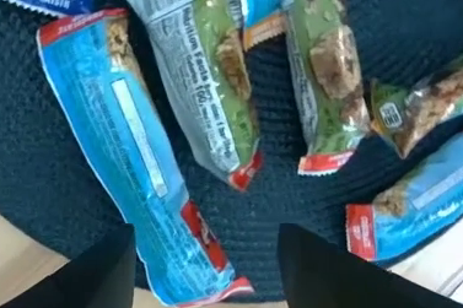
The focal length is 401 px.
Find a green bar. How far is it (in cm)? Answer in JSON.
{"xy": [203, 87], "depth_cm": 15.5}
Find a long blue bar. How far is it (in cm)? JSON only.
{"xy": [138, 159], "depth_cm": 14.8}
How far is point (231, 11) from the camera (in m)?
0.162
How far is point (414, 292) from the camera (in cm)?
6.8
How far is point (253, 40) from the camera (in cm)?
17.6
